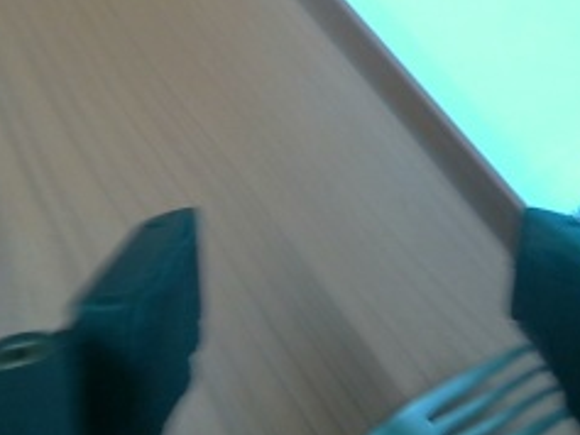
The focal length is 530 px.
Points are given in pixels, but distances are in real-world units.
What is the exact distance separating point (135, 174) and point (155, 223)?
0.278 feet

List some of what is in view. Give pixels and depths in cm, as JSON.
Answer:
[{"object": "fork tines", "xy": [453, 433], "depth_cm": 14.1}]

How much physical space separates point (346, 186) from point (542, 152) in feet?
0.224

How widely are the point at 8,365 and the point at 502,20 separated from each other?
19.6cm

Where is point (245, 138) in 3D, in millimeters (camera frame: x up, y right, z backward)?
(26, -14, -177)

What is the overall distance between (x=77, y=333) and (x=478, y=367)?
0.116 meters

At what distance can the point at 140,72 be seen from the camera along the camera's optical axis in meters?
0.188

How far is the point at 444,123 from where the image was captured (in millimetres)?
166

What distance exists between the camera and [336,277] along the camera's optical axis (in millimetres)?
160

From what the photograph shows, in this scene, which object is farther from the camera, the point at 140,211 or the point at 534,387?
the point at 140,211

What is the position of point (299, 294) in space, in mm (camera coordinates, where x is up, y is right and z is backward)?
(-23, 3, -158)

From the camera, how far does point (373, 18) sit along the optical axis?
0.197 meters

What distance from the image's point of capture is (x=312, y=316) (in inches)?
6.12

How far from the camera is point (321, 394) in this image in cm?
14.7

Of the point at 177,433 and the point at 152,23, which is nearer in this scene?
the point at 177,433

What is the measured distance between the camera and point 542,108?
0.182 m

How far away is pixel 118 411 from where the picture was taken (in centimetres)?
7.1

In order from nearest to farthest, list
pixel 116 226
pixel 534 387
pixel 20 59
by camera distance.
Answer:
1. pixel 534 387
2. pixel 116 226
3. pixel 20 59
